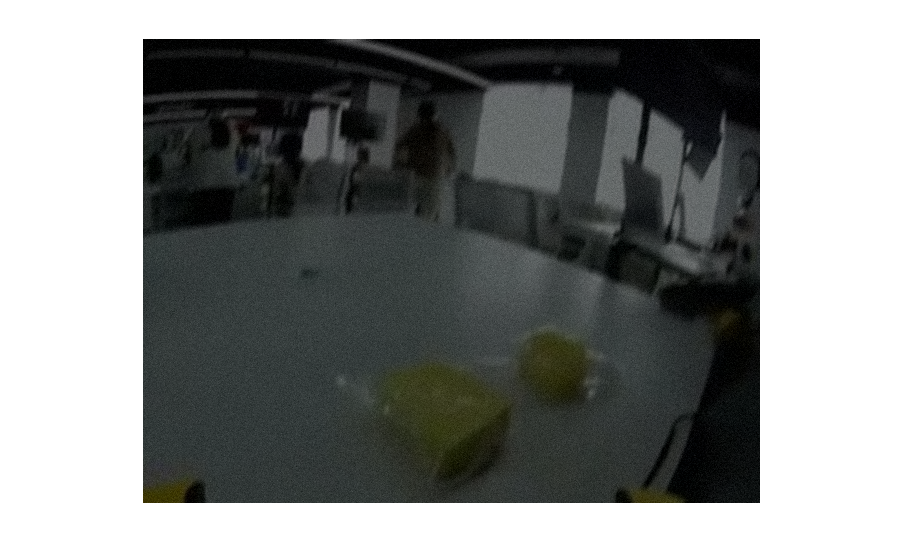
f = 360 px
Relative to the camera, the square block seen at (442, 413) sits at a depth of 24.0 cm.
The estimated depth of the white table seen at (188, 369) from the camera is 26.9 cm.
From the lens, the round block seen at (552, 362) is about 36.4 cm away.
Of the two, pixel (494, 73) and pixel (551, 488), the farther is pixel (494, 73).
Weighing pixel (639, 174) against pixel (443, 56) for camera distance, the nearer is pixel (639, 174).
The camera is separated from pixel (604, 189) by 402.6 cm.
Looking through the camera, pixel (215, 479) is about 17.1 cm away.
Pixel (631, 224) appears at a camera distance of 96.9 cm.
